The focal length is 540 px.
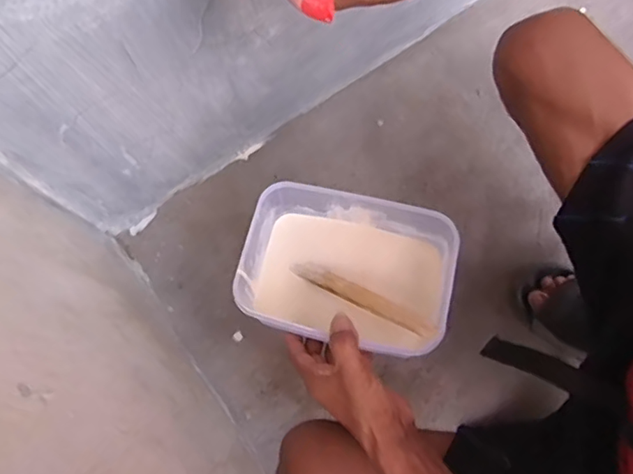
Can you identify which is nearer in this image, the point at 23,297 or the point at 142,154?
the point at 23,297

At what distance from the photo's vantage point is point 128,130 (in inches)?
23.90

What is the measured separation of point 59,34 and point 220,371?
481 mm

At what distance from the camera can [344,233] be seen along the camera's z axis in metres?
0.573

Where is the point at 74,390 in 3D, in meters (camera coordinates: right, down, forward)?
(-0.164, 0.104, 0.366)

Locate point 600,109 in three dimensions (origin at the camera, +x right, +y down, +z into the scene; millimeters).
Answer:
(278, -125, 528)

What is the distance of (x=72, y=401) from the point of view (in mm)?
354

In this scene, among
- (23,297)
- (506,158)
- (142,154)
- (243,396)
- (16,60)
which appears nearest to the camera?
(23,297)

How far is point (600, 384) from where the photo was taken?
0.495m

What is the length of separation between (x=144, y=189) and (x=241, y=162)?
0.150 meters

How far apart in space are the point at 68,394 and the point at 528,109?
510 mm

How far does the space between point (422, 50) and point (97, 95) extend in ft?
1.669

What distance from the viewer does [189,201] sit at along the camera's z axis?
806mm

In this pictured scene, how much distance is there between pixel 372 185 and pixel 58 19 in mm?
496

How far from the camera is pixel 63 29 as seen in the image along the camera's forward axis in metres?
0.441

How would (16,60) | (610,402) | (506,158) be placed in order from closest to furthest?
(16,60)
(610,402)
(506,158)

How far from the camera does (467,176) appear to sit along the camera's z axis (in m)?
0.820

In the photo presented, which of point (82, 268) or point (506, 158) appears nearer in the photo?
point (82, 268)

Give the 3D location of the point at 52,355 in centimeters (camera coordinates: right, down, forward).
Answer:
(-18.0, 8.1, 37.0)

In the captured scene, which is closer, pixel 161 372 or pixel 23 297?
pixel 23 297

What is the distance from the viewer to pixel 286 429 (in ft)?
2.411

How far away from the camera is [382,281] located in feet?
1.844

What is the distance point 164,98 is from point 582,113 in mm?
439
